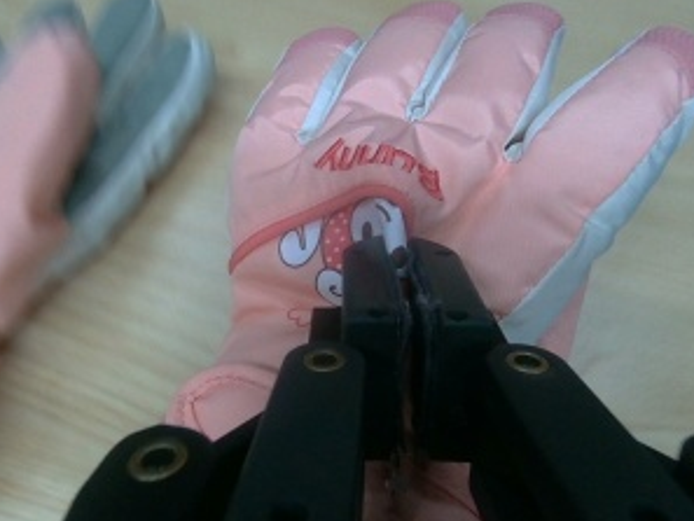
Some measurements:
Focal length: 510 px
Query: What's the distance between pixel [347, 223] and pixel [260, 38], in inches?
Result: 6.6 inches
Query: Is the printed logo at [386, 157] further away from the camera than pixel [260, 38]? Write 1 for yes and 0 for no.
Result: 0
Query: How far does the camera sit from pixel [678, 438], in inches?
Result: 6.7 inches
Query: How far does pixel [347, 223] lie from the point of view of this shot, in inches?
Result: 4.6 inches
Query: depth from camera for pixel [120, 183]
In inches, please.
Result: 7.1 inches
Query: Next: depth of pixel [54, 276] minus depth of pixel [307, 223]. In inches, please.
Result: 2.3 inches
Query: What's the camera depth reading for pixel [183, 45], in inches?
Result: 7.9 inches
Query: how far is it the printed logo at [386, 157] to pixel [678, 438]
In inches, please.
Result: 5.7 inches
